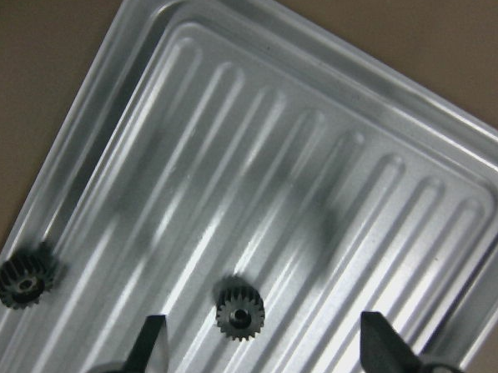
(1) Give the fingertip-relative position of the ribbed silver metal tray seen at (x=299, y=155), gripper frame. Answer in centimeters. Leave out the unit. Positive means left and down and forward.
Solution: (-1.7, -7.1, 1.8)
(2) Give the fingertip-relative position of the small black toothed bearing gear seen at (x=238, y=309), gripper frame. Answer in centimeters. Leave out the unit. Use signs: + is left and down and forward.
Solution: (0.9, -0.3, 1.2)
